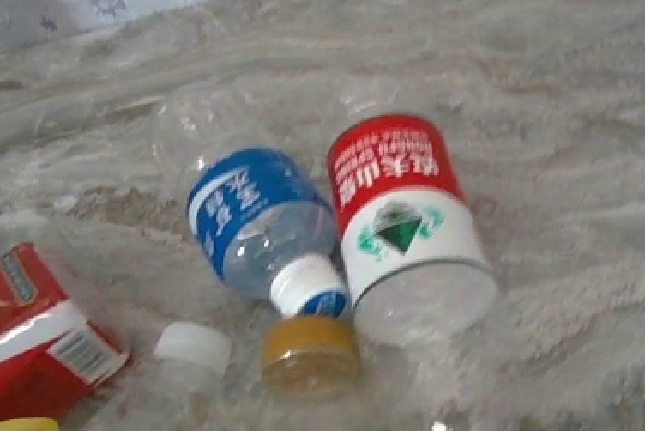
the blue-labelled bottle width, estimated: 5.9 centimetres.
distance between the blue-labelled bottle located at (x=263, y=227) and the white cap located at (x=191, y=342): 5.9 centimetres.
